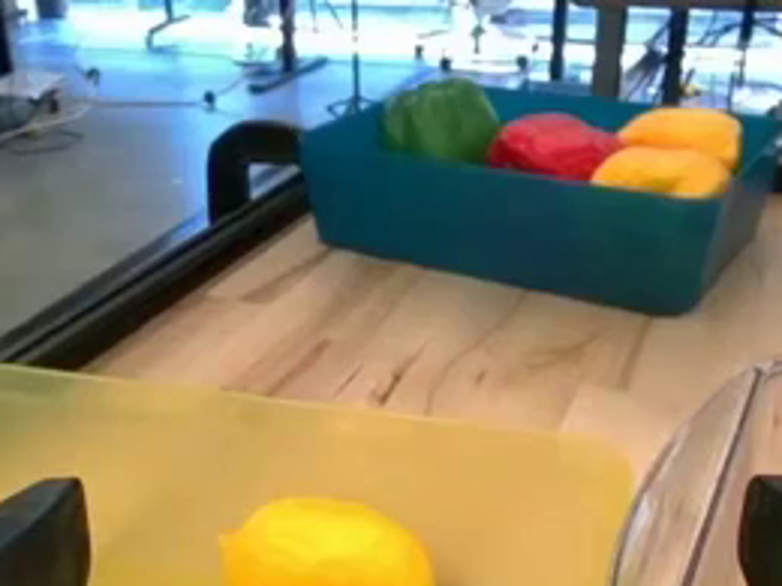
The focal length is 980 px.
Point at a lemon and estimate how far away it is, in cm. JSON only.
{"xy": [326, 569], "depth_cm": 27.5}
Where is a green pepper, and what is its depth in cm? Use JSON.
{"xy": [440, 118], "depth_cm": 60.7}
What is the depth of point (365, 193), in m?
0.576
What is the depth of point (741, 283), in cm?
54.1
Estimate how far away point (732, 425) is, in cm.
22.8
